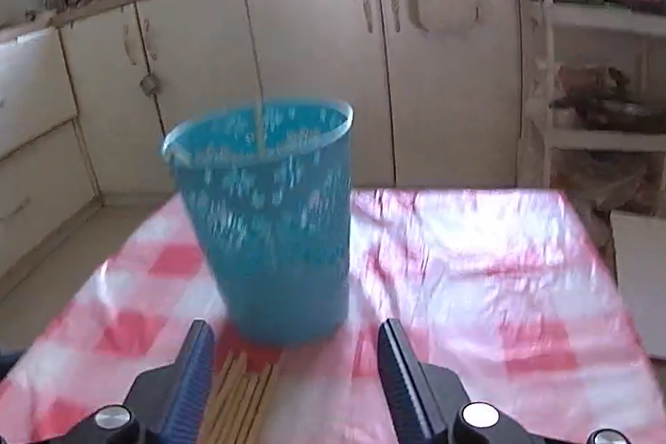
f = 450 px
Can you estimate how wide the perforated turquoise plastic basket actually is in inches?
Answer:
4.2
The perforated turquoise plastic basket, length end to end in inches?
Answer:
7.4
